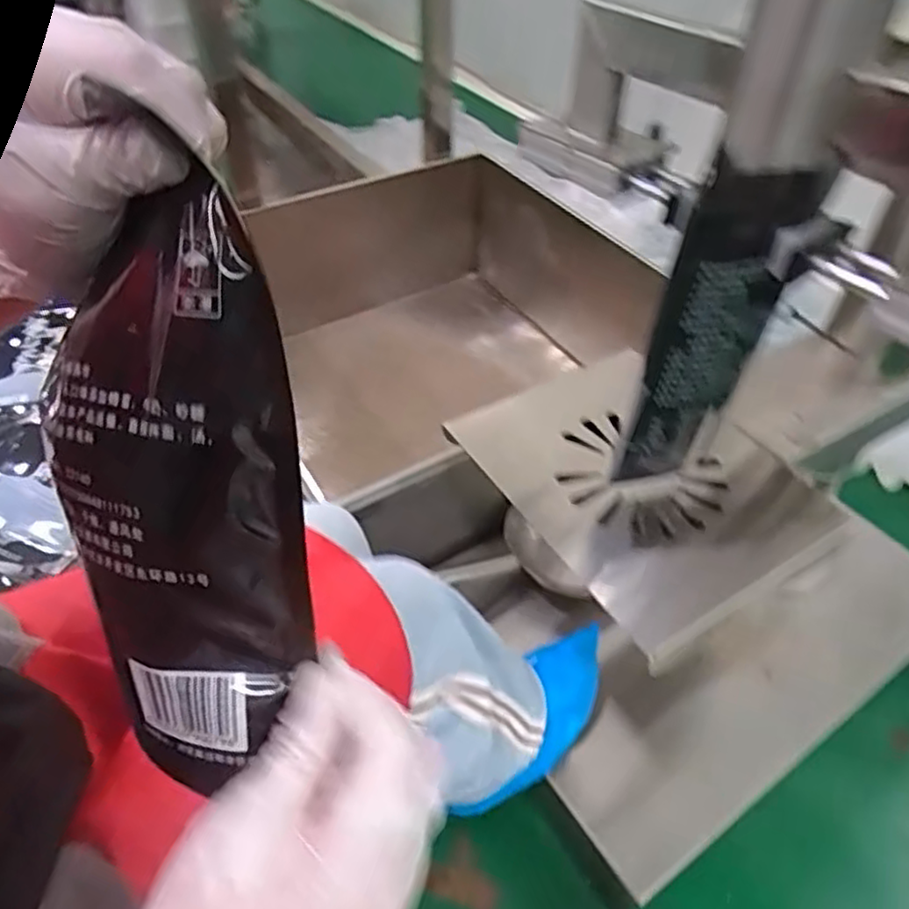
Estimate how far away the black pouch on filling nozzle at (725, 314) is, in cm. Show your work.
Edge pixels: (774, 172), (637, 478)
Physical span ≈ 24.1 cm
Apparent span = √((774 - 637)² + (478 - 172)²) = 335 px
Focal length ≈ 690 px
Depth = focal length · physical span / apparent span = 690 · 24.1 / 335 = 49.6 cm
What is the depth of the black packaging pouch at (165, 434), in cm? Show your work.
Edge pixels: (134, 198), (227, 780)
Physical span ≈ 20.6 cm
Apparent span = √((227 - 134)² + (780 - 198)²) = 589 px
Depth = focal length · physical span / apparent span = 690 · 20.6 / 589 = 24.1 cm
